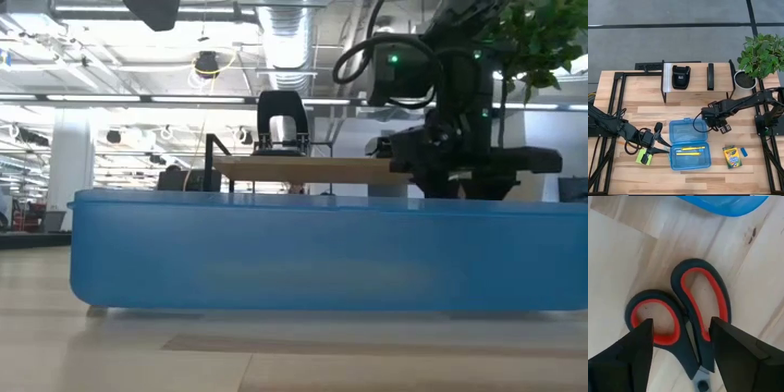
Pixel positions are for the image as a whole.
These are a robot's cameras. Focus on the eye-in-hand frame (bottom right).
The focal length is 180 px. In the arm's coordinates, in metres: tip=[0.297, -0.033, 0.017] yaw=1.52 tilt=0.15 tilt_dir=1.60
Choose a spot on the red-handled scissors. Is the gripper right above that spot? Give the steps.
Red-handled scissors: at (680, 317)
Where the gripper would land: (674, 309)
Offset right in the image ≈ 0.004 m
Offset up in the image ≈ -0.007 m
Image right, in the arm's axes = (cos(yaw), sin(yaw)) = (cos(1.52), sin(1.52)) = (0.051, 0.999)
Image up, in the arm's axes = (-sin(yaw), cos(yaw)) = (-0.999, 0.051)
Move = offset right × image right + offset up × image up = 0.004 × (0.051, 0.999) + (-0.007) × (-0.999, 0.051) = (0.007, 0.004) m
Target = tip + move = (0.297, -0.033) + (0.007, 0.004) = (0.304, -0.029) m
Length of the move = √(0.007² + 0.004²) = 0.008 m
Lined up (within 0.02 m)? 0.008 < 0.02, so yes
